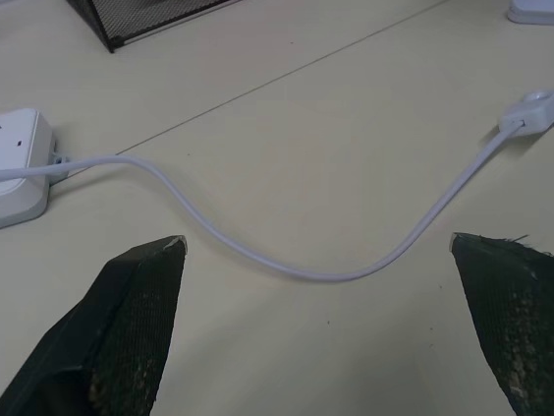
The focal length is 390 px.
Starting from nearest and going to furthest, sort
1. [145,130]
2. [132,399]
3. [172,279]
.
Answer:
[132,399], [172,279], [145,130]

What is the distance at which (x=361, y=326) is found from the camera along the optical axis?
0.160 m

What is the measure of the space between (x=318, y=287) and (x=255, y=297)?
0.097 feet

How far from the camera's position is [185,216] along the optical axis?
8.79 inches

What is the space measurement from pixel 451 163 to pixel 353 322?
0.118 m

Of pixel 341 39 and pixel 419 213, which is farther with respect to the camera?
pixel 341 39

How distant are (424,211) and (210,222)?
0.116m

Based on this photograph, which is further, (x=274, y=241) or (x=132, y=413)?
(x=274, y=241)

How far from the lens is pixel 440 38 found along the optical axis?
1.072 feet

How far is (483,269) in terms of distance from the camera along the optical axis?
85mm

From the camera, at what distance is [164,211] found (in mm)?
228

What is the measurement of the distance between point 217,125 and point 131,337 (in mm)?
228

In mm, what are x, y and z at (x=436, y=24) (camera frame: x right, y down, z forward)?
(144, -166, 345)

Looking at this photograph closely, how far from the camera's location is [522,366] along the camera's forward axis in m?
0.071

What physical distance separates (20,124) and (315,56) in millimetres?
229

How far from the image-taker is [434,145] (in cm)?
23.5

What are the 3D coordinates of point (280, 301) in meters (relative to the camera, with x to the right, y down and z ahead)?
(0.002, 0.043, 0.178)

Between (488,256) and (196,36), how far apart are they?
374 millimetres

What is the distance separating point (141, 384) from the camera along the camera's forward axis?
2.84 inches

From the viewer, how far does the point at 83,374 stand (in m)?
0.056

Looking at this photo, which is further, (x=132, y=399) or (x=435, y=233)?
(x=435, y=233)

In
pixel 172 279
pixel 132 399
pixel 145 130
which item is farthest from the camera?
pixel 145 130

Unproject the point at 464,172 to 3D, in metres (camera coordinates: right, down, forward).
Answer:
(0.107, -0.020, 0.217)
